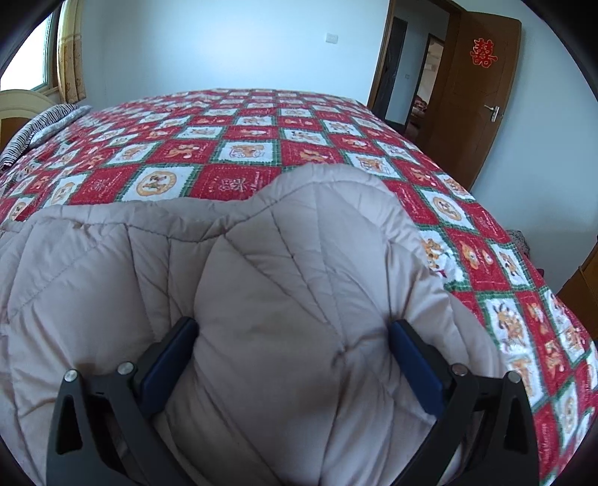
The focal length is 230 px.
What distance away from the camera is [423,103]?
107.22 inches

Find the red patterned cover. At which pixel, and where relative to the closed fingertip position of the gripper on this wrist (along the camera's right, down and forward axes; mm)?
(224, 150), offset (-95, -183, 156)

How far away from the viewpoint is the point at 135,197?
19.7 centimetres

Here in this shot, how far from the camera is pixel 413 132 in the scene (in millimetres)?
2937

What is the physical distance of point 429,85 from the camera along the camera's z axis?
243.3cm

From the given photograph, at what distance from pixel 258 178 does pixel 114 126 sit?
54.8cm

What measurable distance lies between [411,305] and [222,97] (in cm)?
86.0

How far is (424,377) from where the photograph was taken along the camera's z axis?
0.065 m

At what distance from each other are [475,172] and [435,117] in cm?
77.0

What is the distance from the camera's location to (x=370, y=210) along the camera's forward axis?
0.406 feet

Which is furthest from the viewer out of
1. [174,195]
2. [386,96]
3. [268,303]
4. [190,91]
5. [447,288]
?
[386,96]

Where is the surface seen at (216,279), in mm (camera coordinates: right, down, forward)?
(-35, 11, 101)

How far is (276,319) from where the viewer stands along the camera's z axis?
0.284 ft

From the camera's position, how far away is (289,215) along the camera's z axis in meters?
0.111

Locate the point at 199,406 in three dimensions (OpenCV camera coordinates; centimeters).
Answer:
(-3.6, 5.8, 6.9)

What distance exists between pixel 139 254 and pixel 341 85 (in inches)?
80.04

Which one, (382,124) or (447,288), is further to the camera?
(382,124)

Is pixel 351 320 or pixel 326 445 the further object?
pixel 351 320
